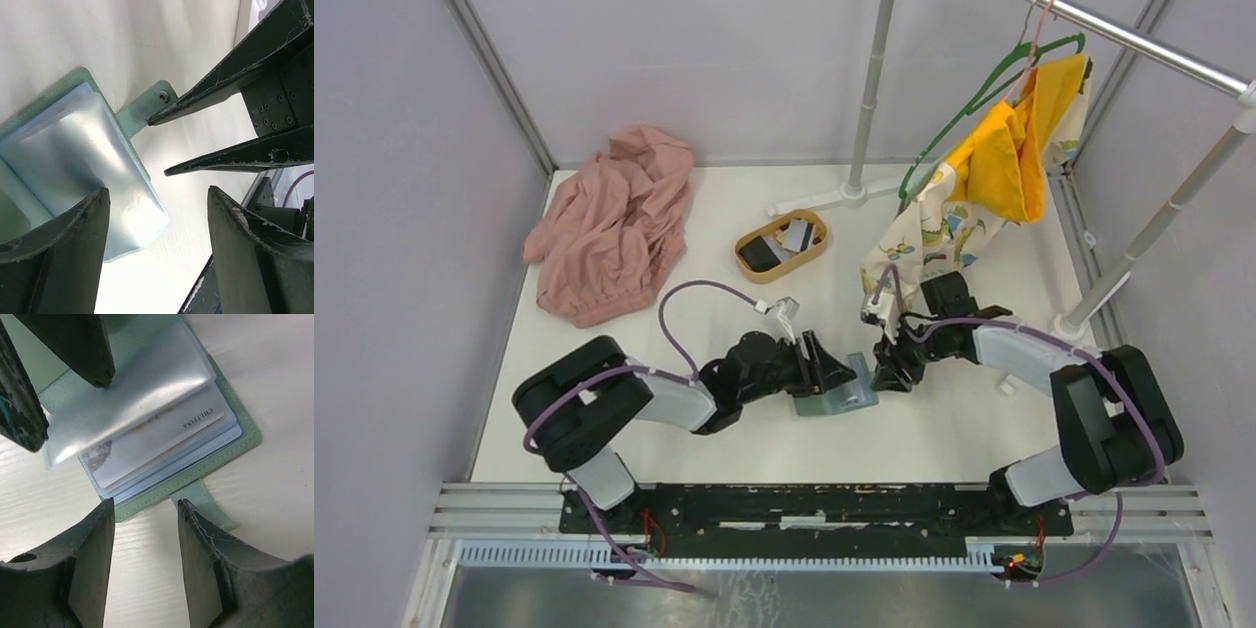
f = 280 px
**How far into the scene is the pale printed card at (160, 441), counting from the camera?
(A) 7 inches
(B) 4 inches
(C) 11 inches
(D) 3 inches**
(A)

